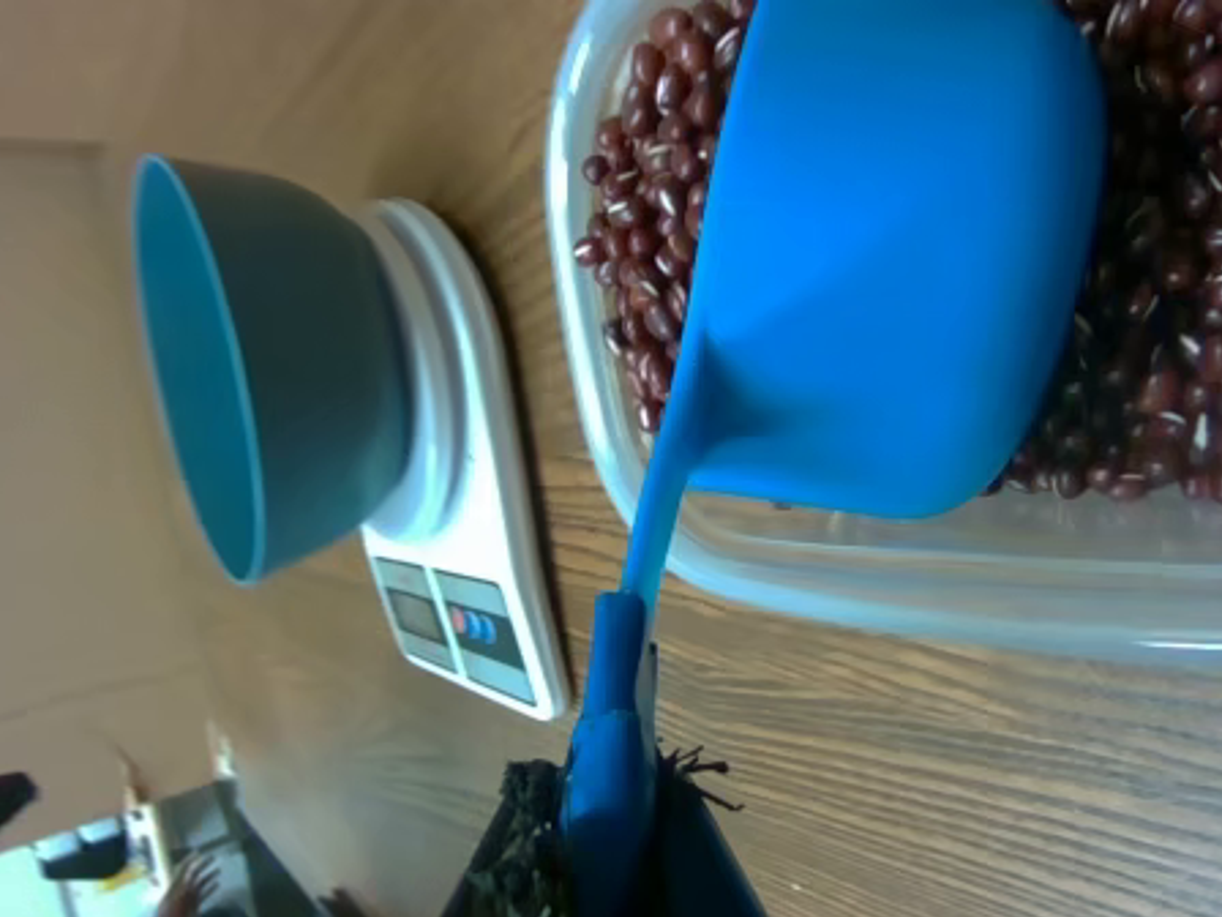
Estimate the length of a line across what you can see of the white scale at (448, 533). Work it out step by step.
Actual size ≈ 21.5 cm
Edges: (388, 200), (479, 691)
Apparent size = √((479 - 388)² + (691 - 200)²) = 499 px
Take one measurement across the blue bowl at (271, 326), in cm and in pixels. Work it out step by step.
Actual size ≈ 13.6 cm
Edges: (233, 170), (323, 547)
Apparent size = √((323 - 233)² + (547 - 170)²) = 388 px
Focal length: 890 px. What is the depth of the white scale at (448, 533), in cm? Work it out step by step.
Depth = focal length · actual size / apparent size = 890 · 21.5 / 499 = 38.3 cm
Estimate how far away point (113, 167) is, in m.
0.955
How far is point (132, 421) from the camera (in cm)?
104.6
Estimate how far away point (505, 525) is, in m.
0.340
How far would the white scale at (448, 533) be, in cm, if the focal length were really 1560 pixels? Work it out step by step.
Depth = focal length · actual size / apparent size = 1560 · 21.5 / 499 = 67.2 cm
